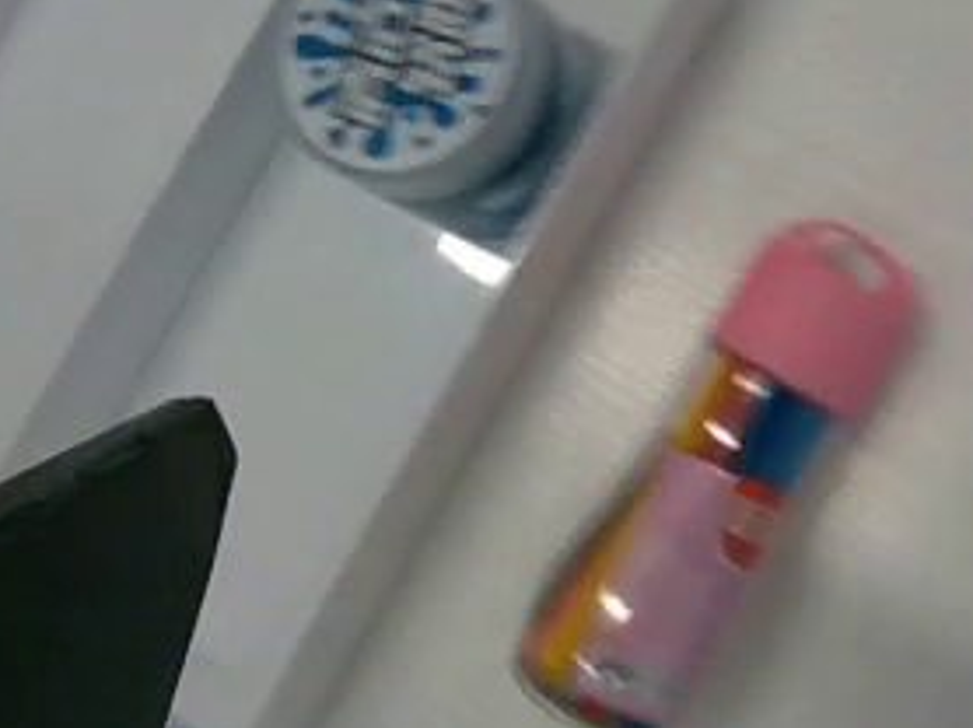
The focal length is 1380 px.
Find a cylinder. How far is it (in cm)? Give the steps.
Pixel: (712, 488)
Endpoints: (575, 715), (873, 240)
Span in the image = √((873 - 575)² + (715 - 240)²) = 561 px
Real span ≈ 13.4 cm
Depth = focal length · real span / span in the image = 1380 · 13.4 / 561 = 33.0 cm
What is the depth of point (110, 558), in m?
0.120
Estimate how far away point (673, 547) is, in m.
0.321
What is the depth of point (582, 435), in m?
0.372
